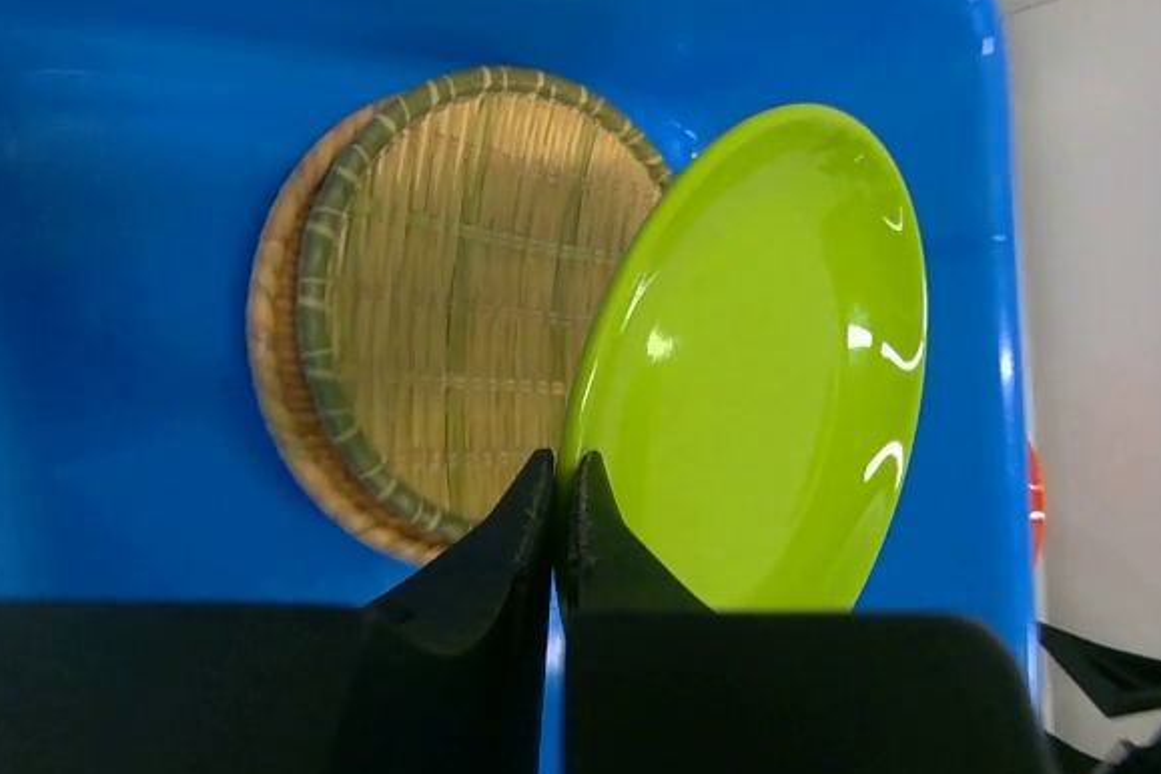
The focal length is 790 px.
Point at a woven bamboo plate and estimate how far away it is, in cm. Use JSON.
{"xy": [438, 287], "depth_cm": 28.2}
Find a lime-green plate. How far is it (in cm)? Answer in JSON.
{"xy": [758, 367], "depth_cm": 20.3}
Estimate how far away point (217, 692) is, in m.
0.032
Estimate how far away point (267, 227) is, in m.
0.239
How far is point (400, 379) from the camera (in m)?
0.269
